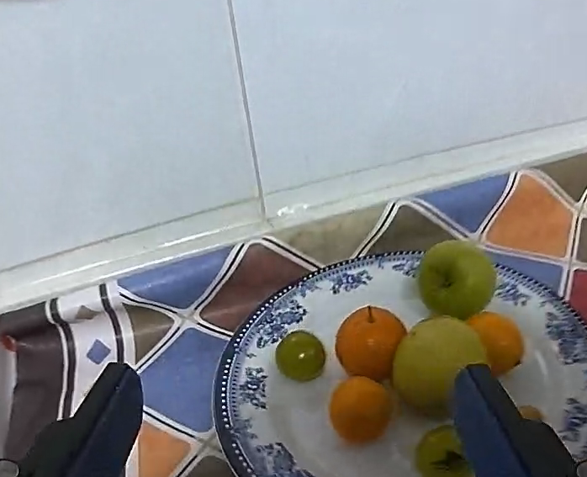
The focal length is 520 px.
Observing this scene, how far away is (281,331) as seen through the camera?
1.024 feet

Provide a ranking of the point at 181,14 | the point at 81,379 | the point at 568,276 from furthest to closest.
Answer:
1. the point at 568,276
2. the point at 81,379
3. the point at 181,14

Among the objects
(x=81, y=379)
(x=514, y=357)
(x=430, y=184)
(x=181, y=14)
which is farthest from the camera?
(x=430, y=184)

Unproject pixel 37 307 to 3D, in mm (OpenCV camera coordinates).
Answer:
(-167, 45, 307)

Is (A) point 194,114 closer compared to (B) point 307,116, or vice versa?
(A) point 194,114

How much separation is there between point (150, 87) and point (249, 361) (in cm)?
17.2

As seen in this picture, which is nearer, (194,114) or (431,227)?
(194,114)

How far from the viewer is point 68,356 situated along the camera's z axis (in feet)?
1.052

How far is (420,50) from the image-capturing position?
336 millimetres

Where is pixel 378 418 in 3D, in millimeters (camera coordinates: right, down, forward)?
(40, 86, 234)

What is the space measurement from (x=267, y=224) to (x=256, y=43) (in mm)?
122

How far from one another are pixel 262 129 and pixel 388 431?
7.91 inches

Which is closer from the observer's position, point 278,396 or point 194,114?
point 278,396

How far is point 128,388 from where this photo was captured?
0.347 ft

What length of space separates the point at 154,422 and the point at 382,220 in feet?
0.659

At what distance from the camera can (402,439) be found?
0.789ft

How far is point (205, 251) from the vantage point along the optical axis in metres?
0.340

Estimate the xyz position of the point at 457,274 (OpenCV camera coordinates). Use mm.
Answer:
(95, 21, 289)

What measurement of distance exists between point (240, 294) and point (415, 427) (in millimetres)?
148

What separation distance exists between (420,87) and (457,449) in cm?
24.8

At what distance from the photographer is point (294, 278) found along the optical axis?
348 millimetres

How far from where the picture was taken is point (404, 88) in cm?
34.9

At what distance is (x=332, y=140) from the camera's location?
351 millimetres
